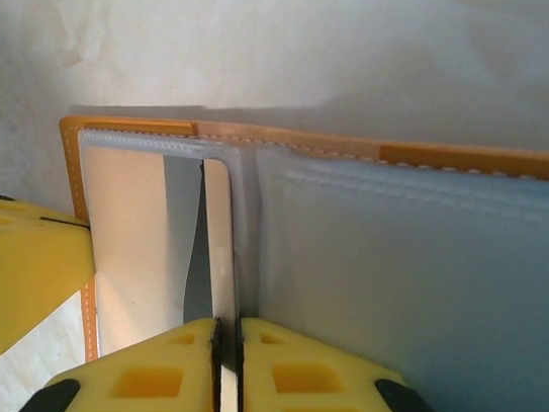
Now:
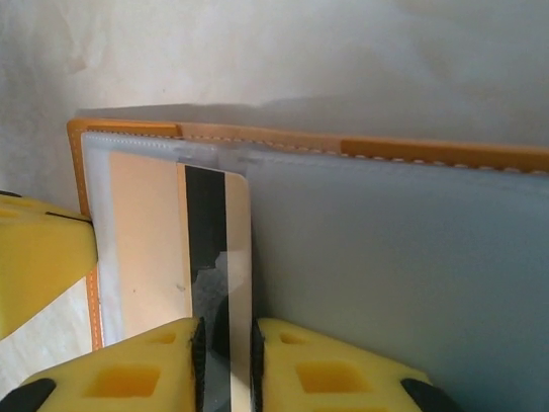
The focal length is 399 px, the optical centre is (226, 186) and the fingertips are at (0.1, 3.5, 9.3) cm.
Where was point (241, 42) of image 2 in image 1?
[261, 34]
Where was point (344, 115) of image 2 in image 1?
[382, 118]
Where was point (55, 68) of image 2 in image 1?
[46, 60]
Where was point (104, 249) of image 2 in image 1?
[102, 257]
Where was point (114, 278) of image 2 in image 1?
[112, 289]
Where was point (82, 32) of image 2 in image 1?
[77, 22]
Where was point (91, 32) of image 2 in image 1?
[87, 22]
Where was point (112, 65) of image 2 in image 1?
[112, 58]
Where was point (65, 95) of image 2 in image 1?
[57, 90]
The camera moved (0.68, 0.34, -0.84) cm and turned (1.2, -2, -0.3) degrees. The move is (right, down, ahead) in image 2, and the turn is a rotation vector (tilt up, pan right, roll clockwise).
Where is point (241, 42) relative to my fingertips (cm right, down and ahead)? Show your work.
Same point in image 1: (261, 34)
Lens distortion: small
Without the rotation = (261, 34) rotated by (-1.2, 2, 0.3) degrees = (276, 43)
Disparity in x = 276 − 241 = 35 px
Pixels from centre = 276 − 226 = 50 px
Depth = (focal length × move right − pixels from centre × move ahead) / disparity = (399 × 0.68 − 50 × (-0.84)) / 35 = (271.32 − (-42)) / 35 = 313.32 / 35 = 9.0 cm
Right of the camera = (x − centre x) × depth / focal length = (241 − 226) × 9.0 / 399 = 0.3 cm
Down from the camera = (y − centre y) × depth / focal length = (42 − 186) × 9.0 / 399 = -3.2 cm
Offset = (right, down, depth) − fingertips = (0.3, -3.2, 9.0) − (0.1, 3.5, 9.3) = (0.2, -6.7, -0.3) cm
Between the fingers? no
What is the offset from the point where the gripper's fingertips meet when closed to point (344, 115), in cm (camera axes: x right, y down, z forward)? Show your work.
Same point in image 1: (382, 118)
Lens distortion: small
Without the rotation = (382, 118) rotated by (-1.2, 2, 0.3) degrees = (398, 127)
Disparity in x = 398 − 344 = 54 px
Pixels from centre = 398 − 226 = 172 px
Depth = (focal length × move right − pixels from centre × move ahead) / disparity = (399 × 0.68 − 172 × (-0.84)) / 54 = (271.32 − (-144.48)) / 54 = 415.8 / 54 = 7.7 cm
Right of the camera = (x − centre x) × depth / focal length = (344 − 226) × 7.7 / 399 = 2.3 cm
Down from the camera = (y − centre y) × depth / focal length = (115 − 186) × 7.7 / 399 = -1.4 cm
Offset = (right, down, depth) − fingertips = (2.3, -1.4, 7.7) − (0.1, 3.5, 9.3) = (2.2, -4.9, -1.6) cm
Between the fingers? no
